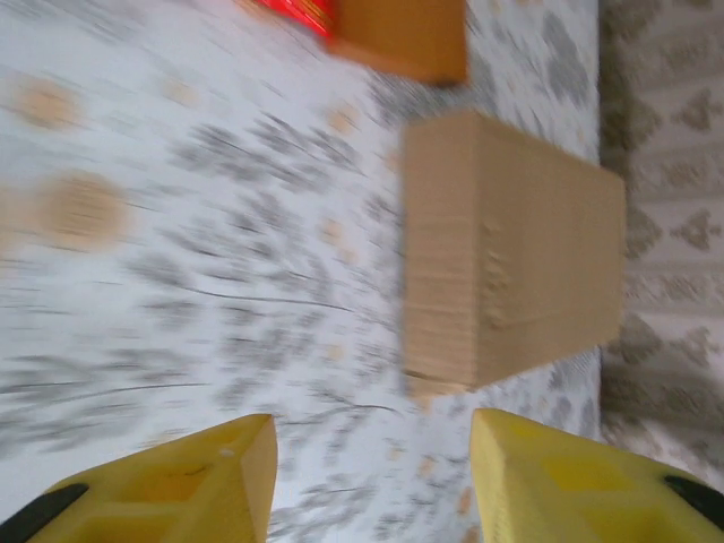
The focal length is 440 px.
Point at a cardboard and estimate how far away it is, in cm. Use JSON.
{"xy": [514, 229], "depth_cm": 27.8}
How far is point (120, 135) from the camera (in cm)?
17.0
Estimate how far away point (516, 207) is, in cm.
28.0
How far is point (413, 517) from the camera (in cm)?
30.0
